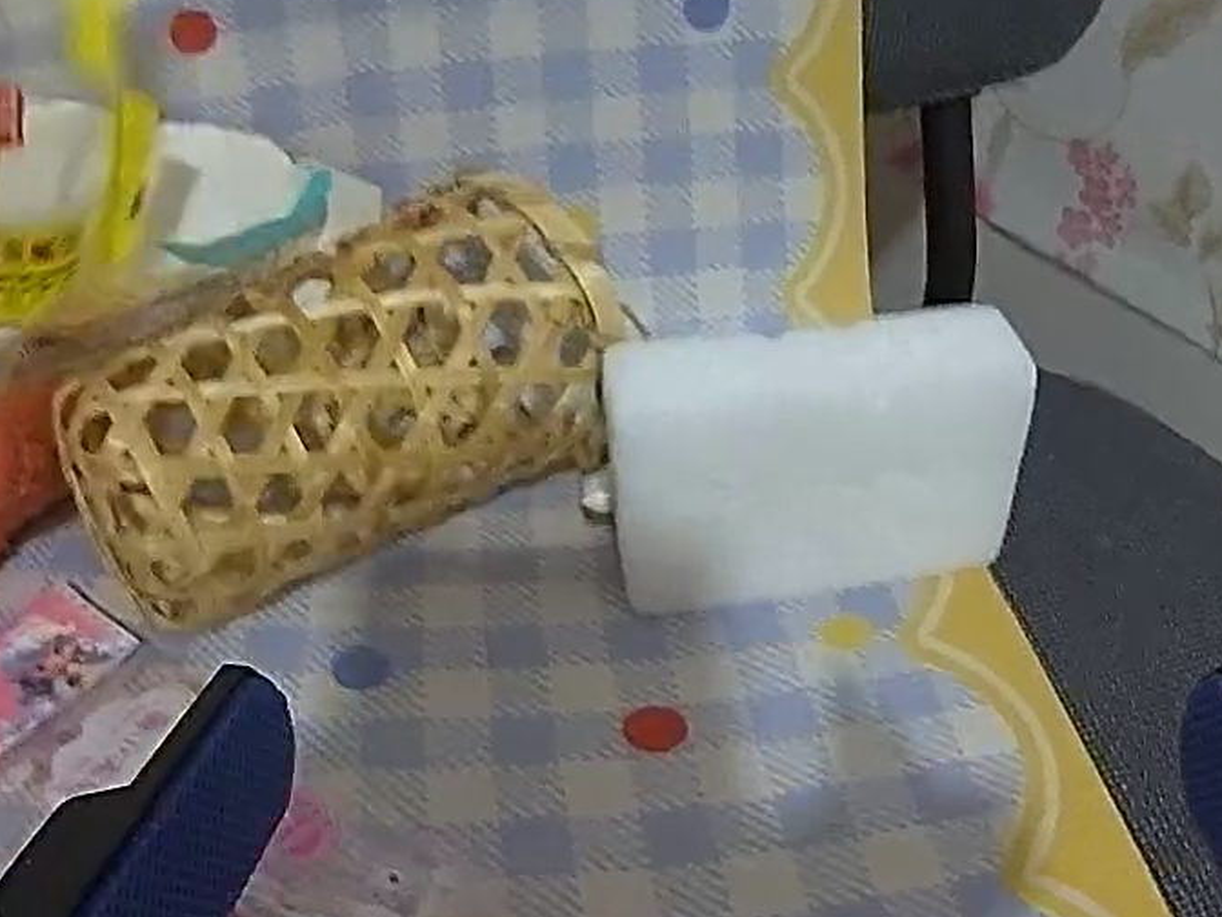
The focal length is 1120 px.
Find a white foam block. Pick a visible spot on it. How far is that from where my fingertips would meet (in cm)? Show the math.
Where the fingertips would meet: at (741, 678), depth ≈ 12.9 cm
White foam block: at (795, 463), depth ≈ 26.5 cm
Ahead = object depth - fingertip depth = 26.5 - 12.9 = 13.6 cm
Right of the fingertips ≈ 1.4 cm
Down from the fingertips ≈ -1.4 cm
Straight-line distance = √(ahead² + right² + down²) = √(13.6² + 1.4² + (-1.4)²) = 13.7 cm
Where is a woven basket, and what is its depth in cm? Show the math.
Location: (402, 372)
Opposite edges: (289, 264), (402, 534)
Size in pixels = √((402 - 289)² + (534 - 264)²) = 293 px
Physical size ≈ 7.3 cm
Depth = focal length · physical size / size in pixels = 1120 · 7.3 / 293 = 27.9 cm
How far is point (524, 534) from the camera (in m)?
0.306
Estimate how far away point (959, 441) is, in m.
0.272
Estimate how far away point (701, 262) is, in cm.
37.4
